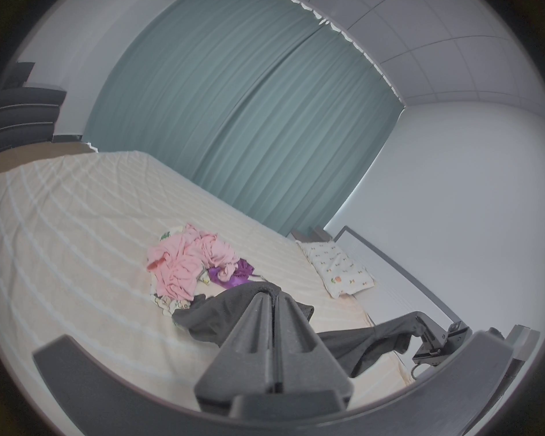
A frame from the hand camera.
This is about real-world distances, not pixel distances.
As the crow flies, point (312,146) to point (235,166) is 841 mm.
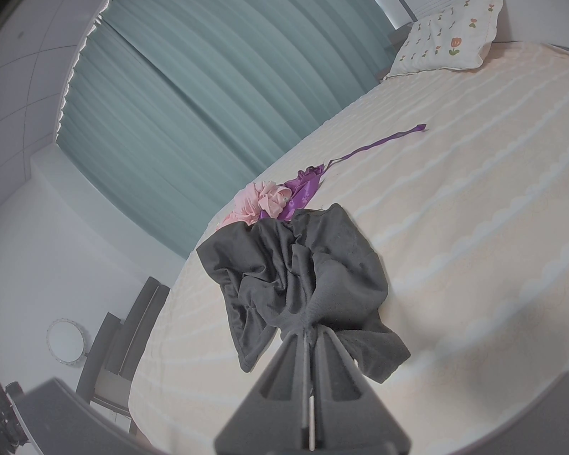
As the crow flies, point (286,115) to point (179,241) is 1946 mm.
